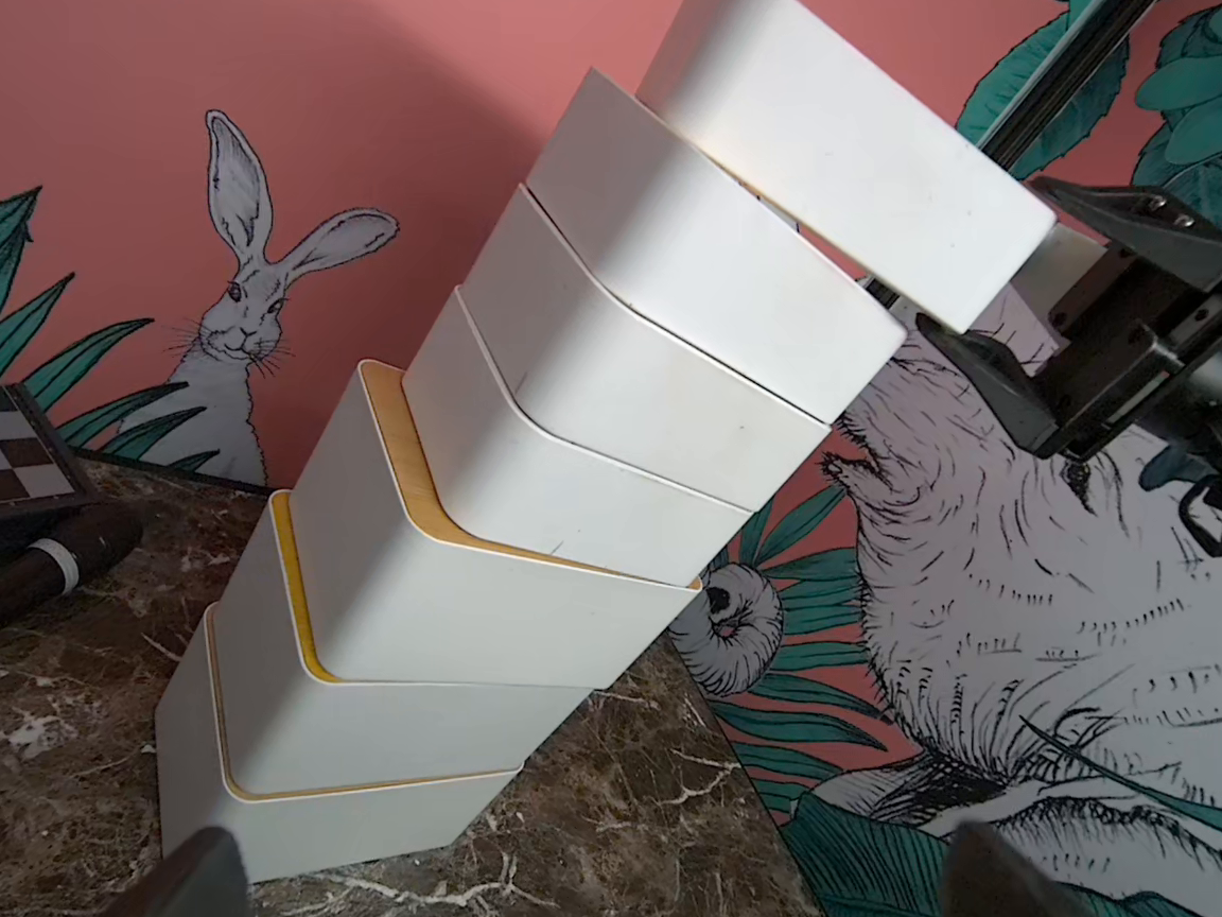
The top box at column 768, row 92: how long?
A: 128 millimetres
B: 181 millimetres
B
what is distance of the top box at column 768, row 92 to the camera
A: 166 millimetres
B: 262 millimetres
B
